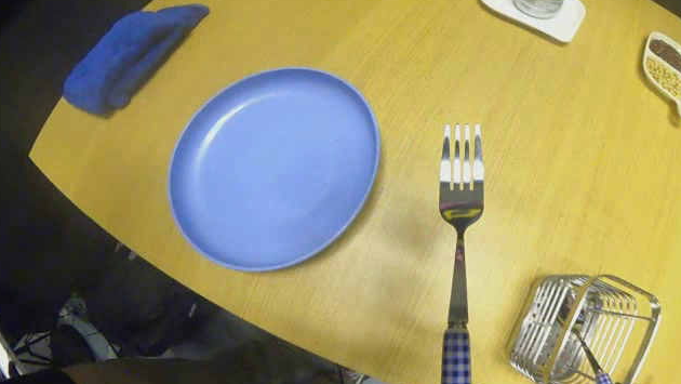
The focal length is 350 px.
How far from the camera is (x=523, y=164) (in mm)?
304

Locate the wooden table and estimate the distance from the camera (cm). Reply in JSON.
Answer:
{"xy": [516, 124], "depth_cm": 31.8}

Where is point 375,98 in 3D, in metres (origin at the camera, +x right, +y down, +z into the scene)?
(0.030, -0.109, 0.352)

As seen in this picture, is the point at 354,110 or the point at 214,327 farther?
the point at 214,327

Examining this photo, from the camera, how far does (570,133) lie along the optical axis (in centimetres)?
30.6

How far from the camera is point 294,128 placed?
0.35 meters

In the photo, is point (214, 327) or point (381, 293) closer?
point (381, 293)

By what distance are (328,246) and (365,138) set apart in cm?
11.4

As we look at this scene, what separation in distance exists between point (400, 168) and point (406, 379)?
0.22 m

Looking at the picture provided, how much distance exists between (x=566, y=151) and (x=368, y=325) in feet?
0.90

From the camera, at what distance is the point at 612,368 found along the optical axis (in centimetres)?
22.3

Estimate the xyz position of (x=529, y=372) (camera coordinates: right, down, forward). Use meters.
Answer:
(0.145, 0.167, 0.220)

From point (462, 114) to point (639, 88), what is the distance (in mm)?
249

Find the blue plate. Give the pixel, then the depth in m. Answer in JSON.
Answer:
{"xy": [274, 168], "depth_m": 0.339}

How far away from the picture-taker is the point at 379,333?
11.10 inches

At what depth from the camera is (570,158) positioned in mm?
298

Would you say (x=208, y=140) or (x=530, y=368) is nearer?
(x=530, y=368)

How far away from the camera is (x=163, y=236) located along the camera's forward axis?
345 millimetres

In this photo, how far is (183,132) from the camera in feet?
1.09
